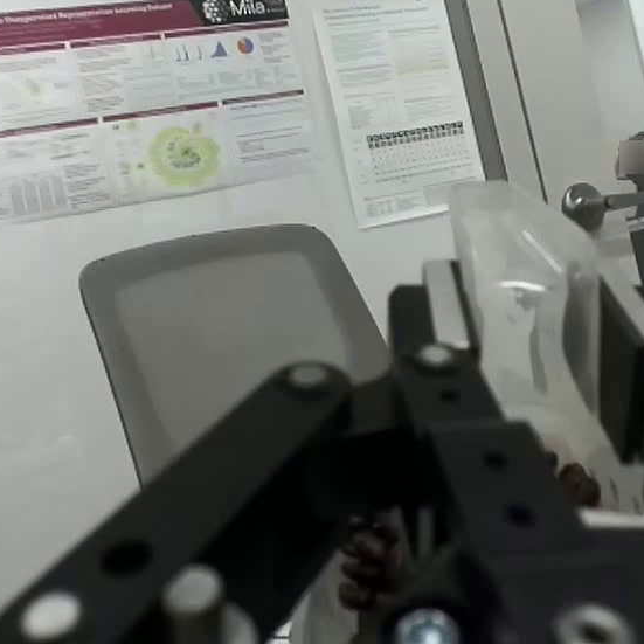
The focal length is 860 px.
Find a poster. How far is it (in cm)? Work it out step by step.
Location: (137, 104)
Endpoints: (117, 3), (151, 199)
Apparent size = √((151 − 117)² + (199 − 3)²) = 199 px
Actual size ≈ 48.6 cm
Distance = focal length × actual size / apparent size = 860 × 48.6 / 199 = 210.0 cm
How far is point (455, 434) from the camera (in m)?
0.102
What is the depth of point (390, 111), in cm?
231.0
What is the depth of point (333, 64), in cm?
226.8
